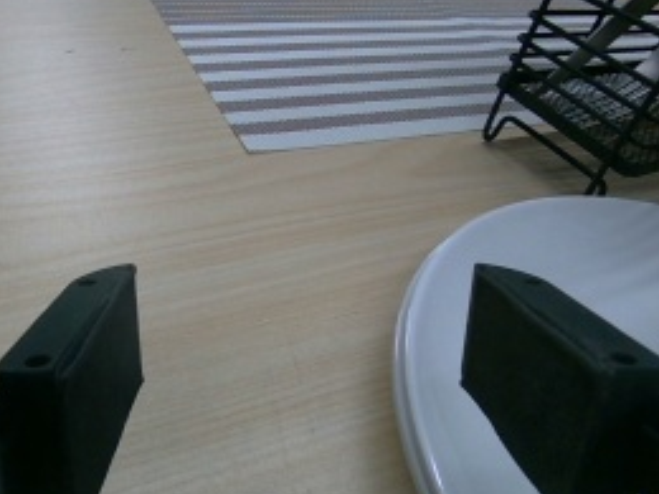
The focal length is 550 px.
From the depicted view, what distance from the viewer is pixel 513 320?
9.1cm

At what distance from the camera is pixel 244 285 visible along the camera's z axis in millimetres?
184

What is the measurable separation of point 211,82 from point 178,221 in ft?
0.394

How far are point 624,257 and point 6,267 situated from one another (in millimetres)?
218

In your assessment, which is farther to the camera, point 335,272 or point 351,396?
point 335,272

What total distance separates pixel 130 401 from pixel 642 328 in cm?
17.7

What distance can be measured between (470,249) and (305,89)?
156 mm

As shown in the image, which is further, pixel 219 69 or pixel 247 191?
pixel 219 69

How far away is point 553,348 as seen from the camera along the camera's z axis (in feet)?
0.265

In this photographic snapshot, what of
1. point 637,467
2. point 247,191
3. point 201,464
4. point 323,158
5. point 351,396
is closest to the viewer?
point 637,467

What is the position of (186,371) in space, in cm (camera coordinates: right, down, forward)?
(-4.1, 3.6, 15.4)

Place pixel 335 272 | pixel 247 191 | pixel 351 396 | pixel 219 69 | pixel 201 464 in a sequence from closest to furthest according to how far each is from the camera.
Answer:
pixel 201 464, pixel 351 396, pixel 335 272, pixel 247 191, pixel 219 69

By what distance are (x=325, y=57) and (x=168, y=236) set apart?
0.639 feet

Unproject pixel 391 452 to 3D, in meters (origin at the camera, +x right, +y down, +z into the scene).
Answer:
(0.016, 0.055, 0.149)

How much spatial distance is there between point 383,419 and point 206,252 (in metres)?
0.084

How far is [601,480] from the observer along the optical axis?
7.5cm

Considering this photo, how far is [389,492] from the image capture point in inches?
5.52

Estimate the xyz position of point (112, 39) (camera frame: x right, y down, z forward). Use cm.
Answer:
(-12.7, -12.2, 31.1)

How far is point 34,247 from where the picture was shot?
0.178 m

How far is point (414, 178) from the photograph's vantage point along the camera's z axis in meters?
0.255

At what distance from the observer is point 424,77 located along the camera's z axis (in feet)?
1.129

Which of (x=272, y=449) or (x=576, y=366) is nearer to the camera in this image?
(x=576, y=366)

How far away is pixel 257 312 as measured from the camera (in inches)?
6.95
